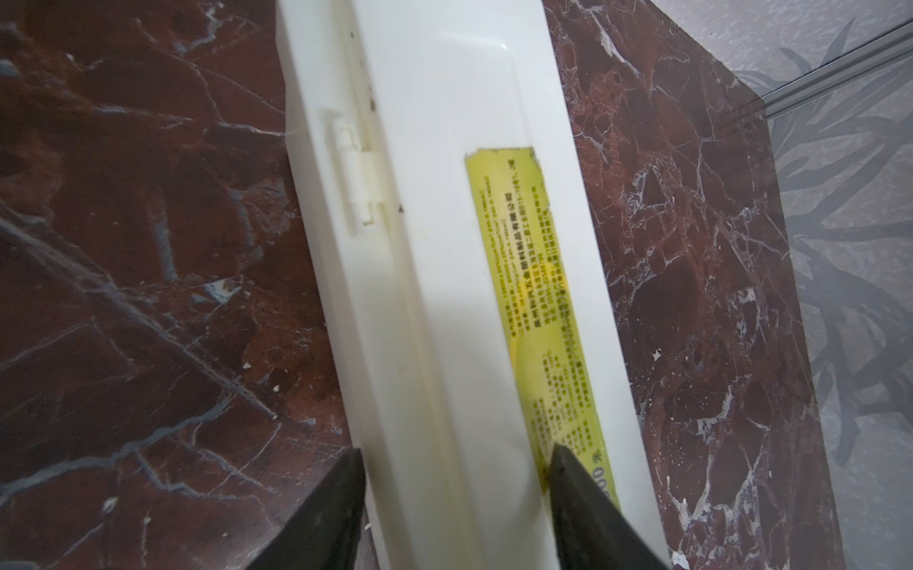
Prompt: What does the arm have to do, in the gripper's frame, to bring its fingertips to the yellow-green label at pixel (505, 175)?
Response: 16 mm to the right, 71 mm up and 42 mm forward

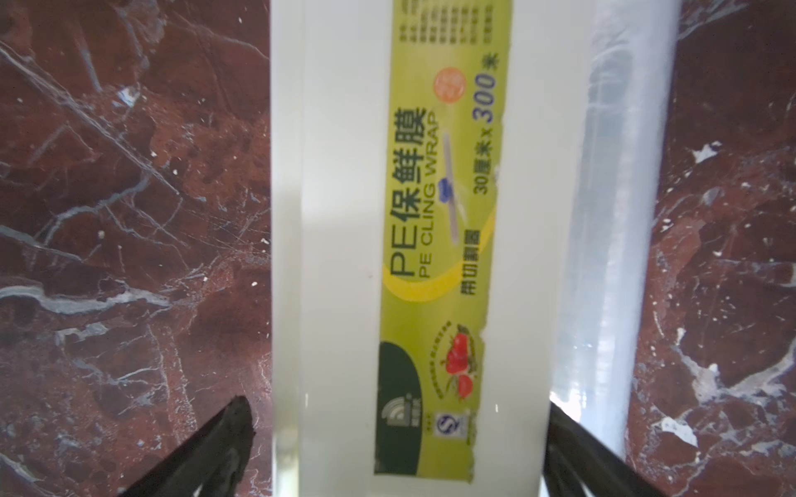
Prompt: What does the arm have to do, in the gripper's frame, to bring its fingertips to the translucent plastic wrap roll at pixel (634, 25)?
Response: 127 mm to the right, 122 mm up and 125 mm forward

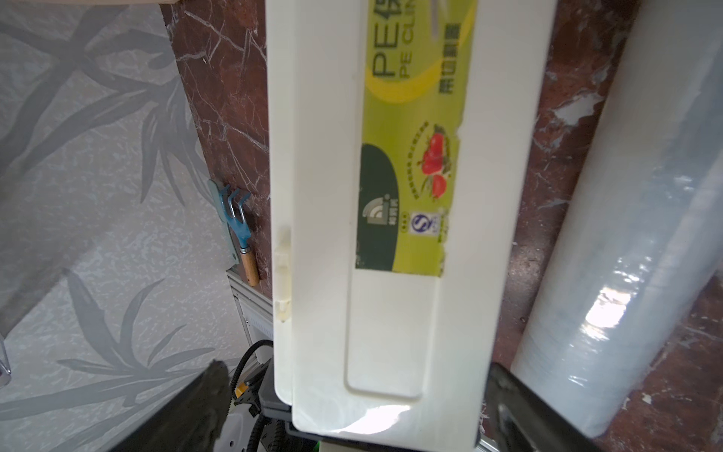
Prompt: What does the arm have to do, in the gripper's frame, to bring its fingertips to the yellow-green label at pixel (418, 32)?
Response: 12 mm to the right, 101 mm up and 19 mm forward

